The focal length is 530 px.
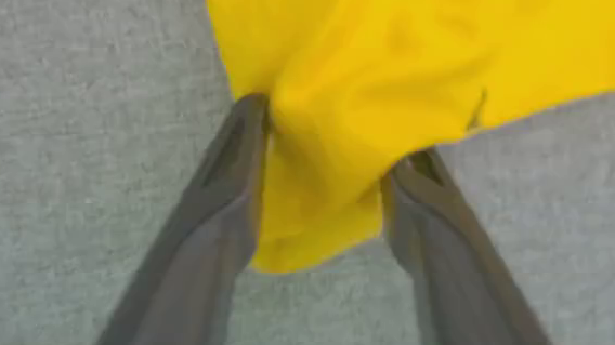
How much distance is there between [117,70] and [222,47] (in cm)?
2.5

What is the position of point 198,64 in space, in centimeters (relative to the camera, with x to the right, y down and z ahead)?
(-2.4, -2.4, 11.1)

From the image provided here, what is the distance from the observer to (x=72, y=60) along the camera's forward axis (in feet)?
0.371

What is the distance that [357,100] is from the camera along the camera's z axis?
96mm

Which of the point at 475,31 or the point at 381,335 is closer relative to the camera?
the point at 475,31

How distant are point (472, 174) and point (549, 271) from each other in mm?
26

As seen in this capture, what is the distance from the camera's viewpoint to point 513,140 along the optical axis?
0.111 metres

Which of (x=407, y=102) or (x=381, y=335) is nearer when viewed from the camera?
(x=407, y=102)

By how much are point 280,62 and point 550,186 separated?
6.2 cm

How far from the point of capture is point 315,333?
0.393 feet

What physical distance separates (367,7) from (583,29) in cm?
4.4

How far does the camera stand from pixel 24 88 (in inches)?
4.50

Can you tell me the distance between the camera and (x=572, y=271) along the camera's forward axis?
11.5 cm

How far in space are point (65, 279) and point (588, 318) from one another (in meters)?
0.111

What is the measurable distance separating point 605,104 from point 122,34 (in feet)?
0.341

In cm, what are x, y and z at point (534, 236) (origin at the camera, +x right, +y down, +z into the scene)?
(4.7, 1.3, 11.4)

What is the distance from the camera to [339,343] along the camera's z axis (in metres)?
0.120

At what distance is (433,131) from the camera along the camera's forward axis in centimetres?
10.0

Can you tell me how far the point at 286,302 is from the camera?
11.9 centimetres

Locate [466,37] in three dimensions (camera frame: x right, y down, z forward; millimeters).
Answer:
(31, -26, 98)
